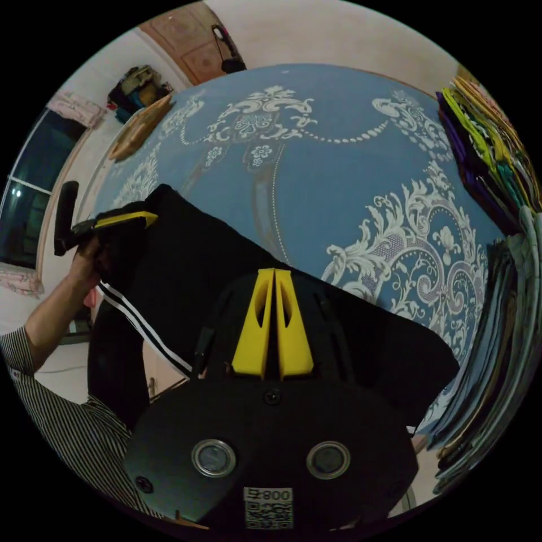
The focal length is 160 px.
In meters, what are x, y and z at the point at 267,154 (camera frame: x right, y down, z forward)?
(-0.006, -0.357, 0.388)

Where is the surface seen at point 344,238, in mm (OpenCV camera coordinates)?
(161, -83, 318)

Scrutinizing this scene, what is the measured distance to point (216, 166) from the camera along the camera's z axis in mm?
434

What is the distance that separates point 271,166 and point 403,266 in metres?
0.418

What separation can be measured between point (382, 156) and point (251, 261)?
467 mm

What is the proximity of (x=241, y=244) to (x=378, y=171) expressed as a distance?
40.3 cm

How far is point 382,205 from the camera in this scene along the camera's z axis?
0.298 meters

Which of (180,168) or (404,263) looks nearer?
(404,263)

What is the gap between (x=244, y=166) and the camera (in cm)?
40.5

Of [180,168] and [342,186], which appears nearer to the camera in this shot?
[342,186]

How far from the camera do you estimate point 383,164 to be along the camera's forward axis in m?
0.299

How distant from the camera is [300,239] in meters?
0.344

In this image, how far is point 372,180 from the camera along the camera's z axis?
1.008 feet

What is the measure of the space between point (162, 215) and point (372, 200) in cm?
58.7

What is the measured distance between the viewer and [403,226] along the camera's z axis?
28.2 cm

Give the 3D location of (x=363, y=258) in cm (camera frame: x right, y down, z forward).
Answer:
(20.0, -3.8, 30.3)

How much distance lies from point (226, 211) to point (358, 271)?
35.9cm

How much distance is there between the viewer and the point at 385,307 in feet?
0.921

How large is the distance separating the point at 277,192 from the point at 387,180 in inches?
11.53

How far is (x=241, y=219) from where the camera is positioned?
1.271 ft

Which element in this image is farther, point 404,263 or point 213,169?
point 213,169
